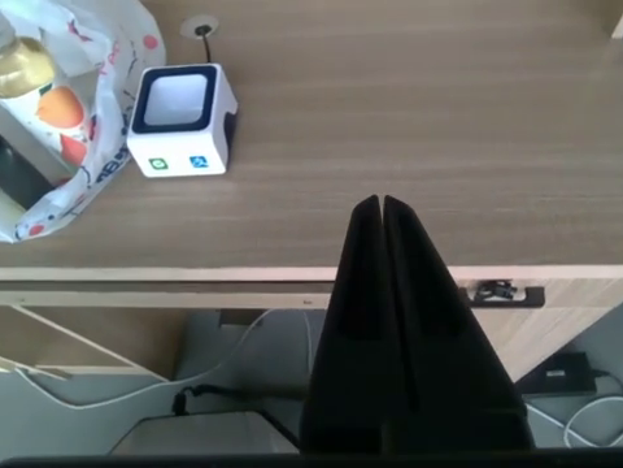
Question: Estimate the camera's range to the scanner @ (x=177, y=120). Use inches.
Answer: 18.1

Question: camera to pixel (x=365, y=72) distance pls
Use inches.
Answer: 21.8

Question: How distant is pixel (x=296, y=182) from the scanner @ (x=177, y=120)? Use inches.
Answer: 5.6

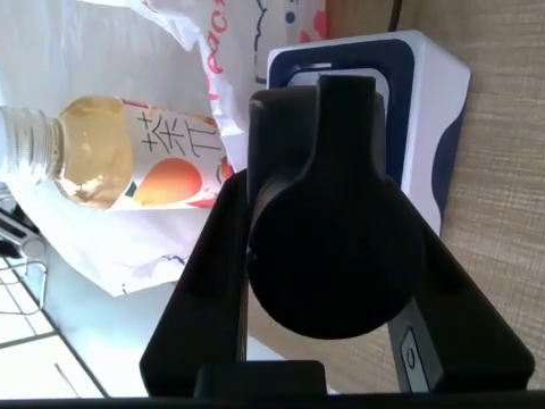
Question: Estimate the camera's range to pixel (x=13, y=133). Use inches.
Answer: 7.1

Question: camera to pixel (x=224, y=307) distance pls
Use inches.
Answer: 3.0

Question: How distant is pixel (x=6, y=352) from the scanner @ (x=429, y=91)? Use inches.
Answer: 117.7

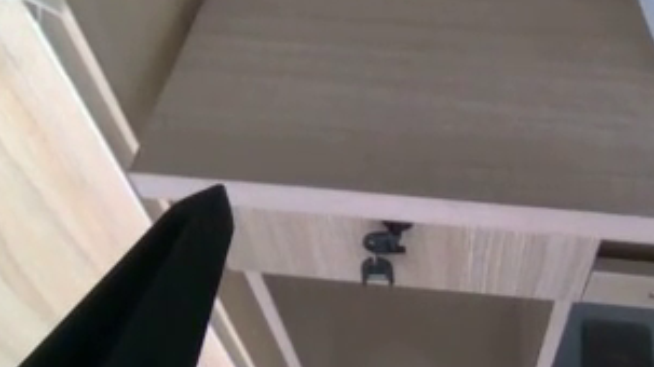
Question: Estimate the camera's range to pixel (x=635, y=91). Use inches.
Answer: 19.2

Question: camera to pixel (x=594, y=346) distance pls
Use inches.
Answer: 42.9

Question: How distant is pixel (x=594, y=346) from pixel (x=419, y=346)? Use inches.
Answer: 12.1

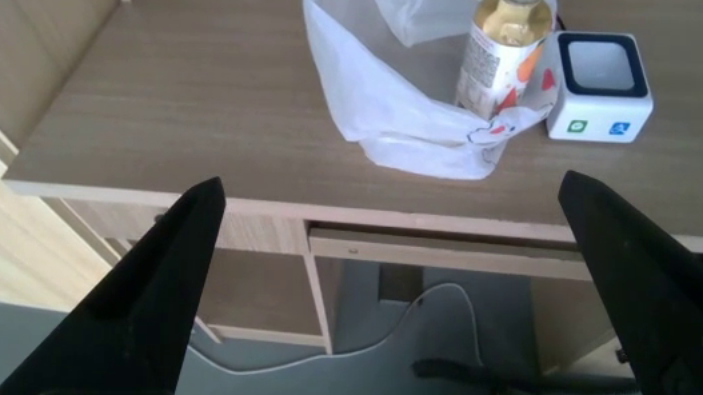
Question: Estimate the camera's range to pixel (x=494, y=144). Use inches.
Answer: 17.2

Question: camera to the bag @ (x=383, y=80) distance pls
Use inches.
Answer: 15.1

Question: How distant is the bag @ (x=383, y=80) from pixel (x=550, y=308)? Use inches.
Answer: 32.1

